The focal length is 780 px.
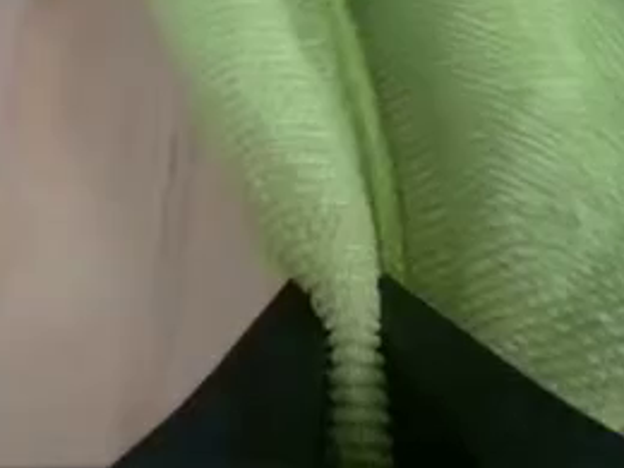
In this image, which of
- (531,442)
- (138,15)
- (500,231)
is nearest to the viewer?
(531,442)

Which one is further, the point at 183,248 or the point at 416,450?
the point at 183,248

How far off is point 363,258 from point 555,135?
3.1 cm

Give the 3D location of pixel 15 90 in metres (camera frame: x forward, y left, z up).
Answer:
(0.144, 0.057, 0.028)

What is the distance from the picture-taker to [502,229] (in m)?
0.102

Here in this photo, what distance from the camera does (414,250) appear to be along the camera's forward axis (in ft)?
0.351

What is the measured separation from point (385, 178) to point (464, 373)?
0.040 metres

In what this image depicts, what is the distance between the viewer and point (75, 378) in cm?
12.4

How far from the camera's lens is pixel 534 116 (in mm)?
105

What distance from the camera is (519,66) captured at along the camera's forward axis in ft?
0.353

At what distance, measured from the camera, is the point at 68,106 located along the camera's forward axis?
13.9cm

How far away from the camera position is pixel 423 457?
74 millimetres

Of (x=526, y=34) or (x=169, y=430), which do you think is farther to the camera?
(x=526, y=34)

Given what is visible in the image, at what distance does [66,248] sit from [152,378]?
0.093 ft

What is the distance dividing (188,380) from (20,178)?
0.168 ft

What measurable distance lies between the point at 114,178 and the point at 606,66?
80 millimetres

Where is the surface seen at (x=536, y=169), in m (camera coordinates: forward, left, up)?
(0.103, -0.029, 0.009)

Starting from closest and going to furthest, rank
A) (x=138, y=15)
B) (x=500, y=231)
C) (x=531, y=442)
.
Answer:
(x=531, y=442)
(x=500, y=231)
(x=138, y=15)

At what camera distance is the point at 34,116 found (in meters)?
0.141

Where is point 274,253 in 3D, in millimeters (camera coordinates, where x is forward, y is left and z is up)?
(103, 5, -2)

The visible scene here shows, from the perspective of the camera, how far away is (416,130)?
111 mm

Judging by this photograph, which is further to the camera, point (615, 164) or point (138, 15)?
point (138, 15)

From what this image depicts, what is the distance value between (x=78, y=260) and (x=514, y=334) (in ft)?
0.235
